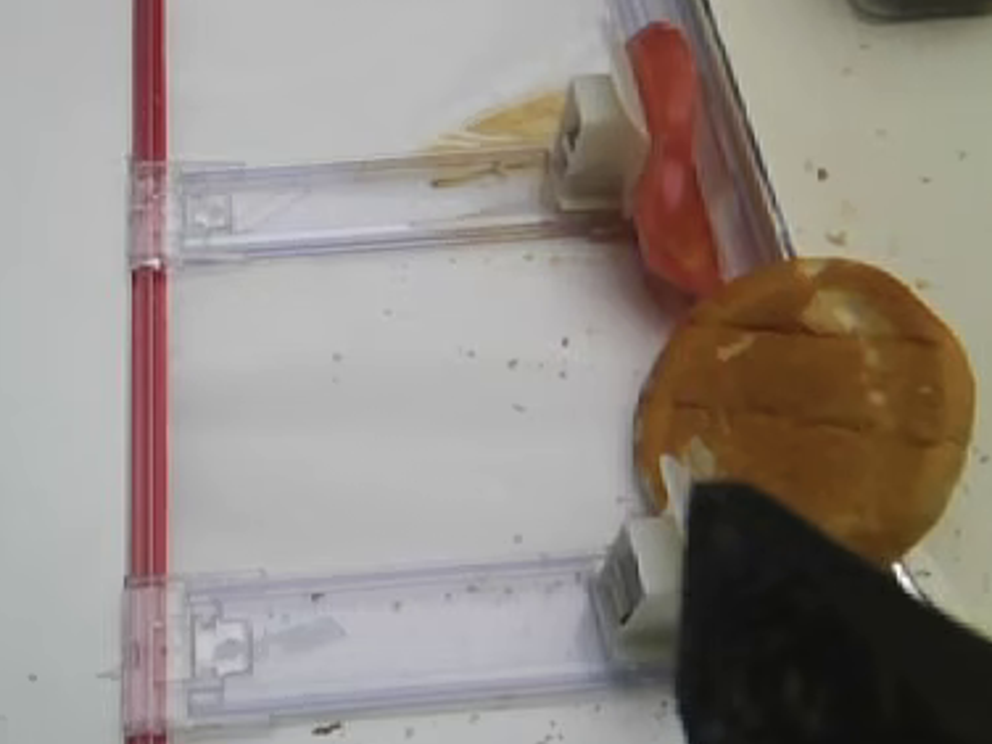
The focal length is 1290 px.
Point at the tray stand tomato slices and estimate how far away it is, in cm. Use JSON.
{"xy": [668, 183], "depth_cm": 35.6}
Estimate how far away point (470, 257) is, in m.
0.396
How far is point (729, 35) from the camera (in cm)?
44.2
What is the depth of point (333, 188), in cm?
41.2
